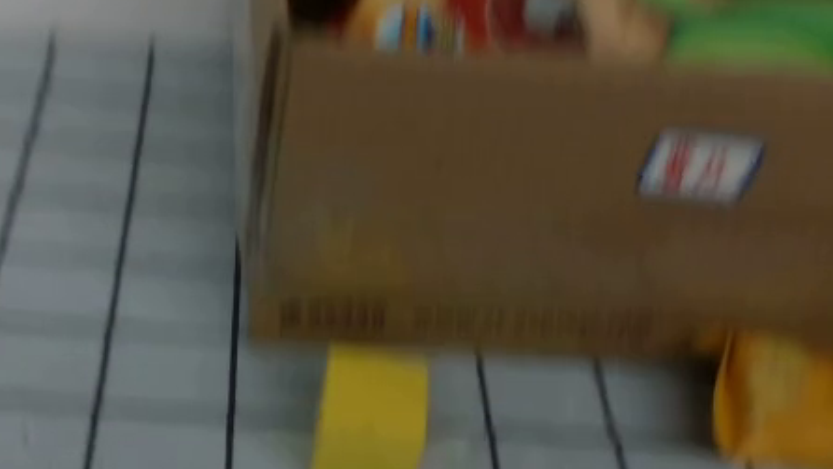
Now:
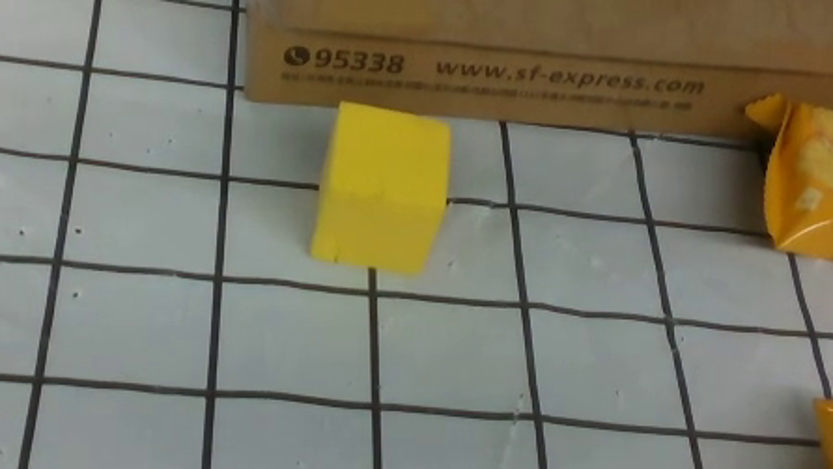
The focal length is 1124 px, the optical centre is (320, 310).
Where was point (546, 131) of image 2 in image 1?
[516, 364]
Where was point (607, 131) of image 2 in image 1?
[571, 362]
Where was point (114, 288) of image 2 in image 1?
out of view
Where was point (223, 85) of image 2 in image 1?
[230, 335]
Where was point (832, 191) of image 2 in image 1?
[776, 406]
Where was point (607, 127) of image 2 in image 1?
[571, 359]
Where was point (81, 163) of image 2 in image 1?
[106, 407]
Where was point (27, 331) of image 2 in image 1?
out of view
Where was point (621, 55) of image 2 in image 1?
[571, 295]
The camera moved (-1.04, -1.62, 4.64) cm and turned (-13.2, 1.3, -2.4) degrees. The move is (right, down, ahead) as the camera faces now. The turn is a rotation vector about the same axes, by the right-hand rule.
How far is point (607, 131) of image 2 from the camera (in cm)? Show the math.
Same point in image 1: (571, 362)
Lens distortion: small
Without the rotation = (571, 362) rotated by (13.2, -1.3, 2.4) degrees = (551, 111)
Shift in x = 551 - 607 = -56 px
Pixels from centre = 551 - 320 = 231 px
Depth = (focal length * move right - pixels from centre * move ahead) / shift = (1124 * (-1.04) - 231 * 4.64) / (-56) = (-1168.96 - 1071.84) / (-56) = -2240.8 / (-56) = 40.0 cm
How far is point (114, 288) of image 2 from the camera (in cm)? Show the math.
Same point in image 1: out of view, so can't triangulate
Estimated depth: about 34.3 cm
